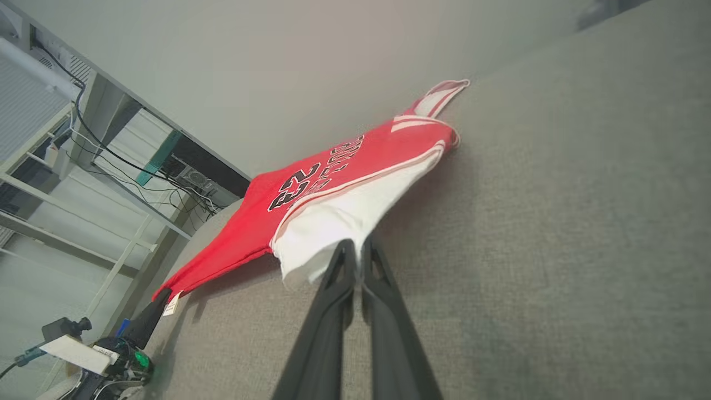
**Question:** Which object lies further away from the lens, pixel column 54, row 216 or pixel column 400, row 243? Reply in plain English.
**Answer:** Of the pair pixel column 54, row 216 and pixel column 400, row 243, the one farther out is pixel column 54, row 216.

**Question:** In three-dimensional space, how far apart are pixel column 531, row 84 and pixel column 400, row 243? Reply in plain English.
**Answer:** Pixel column 531, row 84 and pixel column 400, row 243 sit about 187 millimeters from each other.

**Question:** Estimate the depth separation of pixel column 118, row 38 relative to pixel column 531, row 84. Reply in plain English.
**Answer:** The front-to-back separation from pixel column 531, row 84 back to pixel column 118, row 38 is 315 millimeters.

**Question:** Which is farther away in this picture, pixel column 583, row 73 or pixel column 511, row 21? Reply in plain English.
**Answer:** Out of pixel column 583, row 73 and pixel column 511, row 21, the one further from the camera is pixel column 511, row 21.

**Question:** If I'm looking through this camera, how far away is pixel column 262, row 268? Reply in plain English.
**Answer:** Seen from the camera, pixel column 262, row 268 lies at a depth of 321 millimeters.

